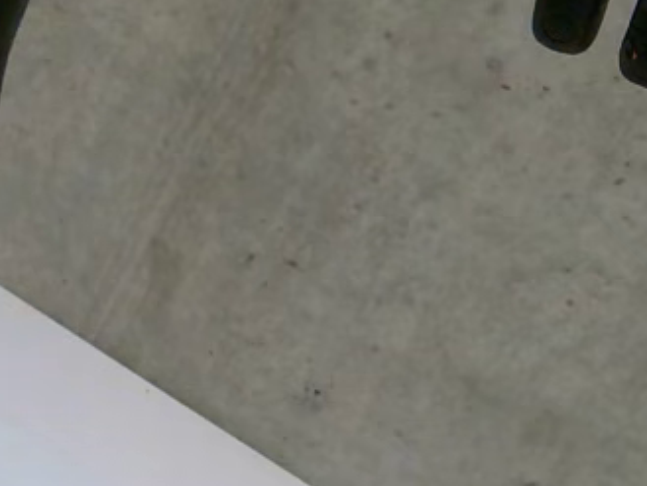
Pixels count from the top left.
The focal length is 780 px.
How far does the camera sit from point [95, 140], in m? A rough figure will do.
0.72
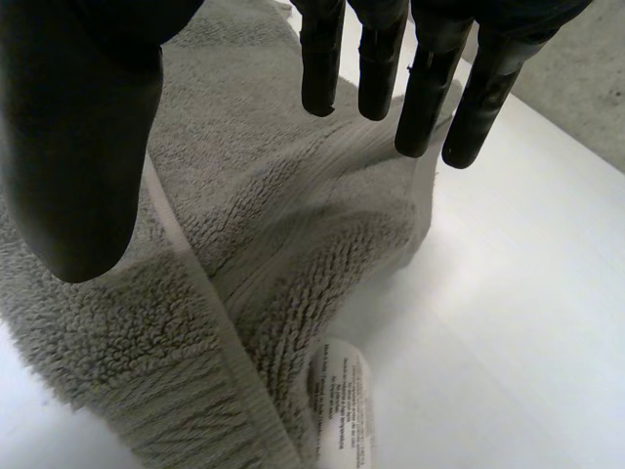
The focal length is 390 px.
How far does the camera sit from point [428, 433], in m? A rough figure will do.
0.17
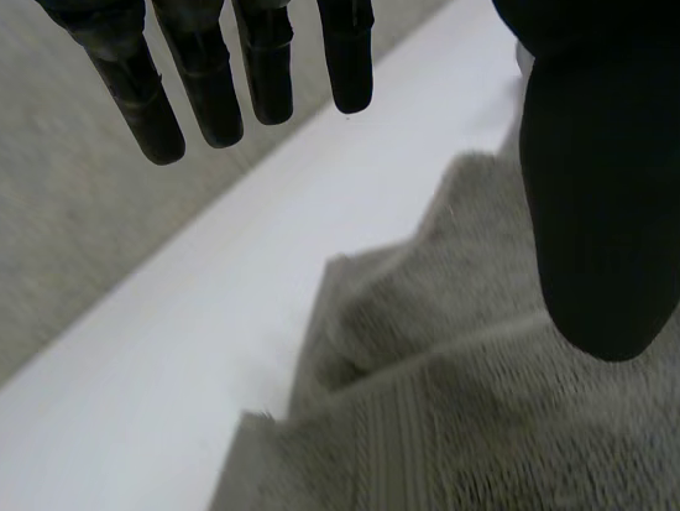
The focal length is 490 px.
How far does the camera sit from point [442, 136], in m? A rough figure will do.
0.51
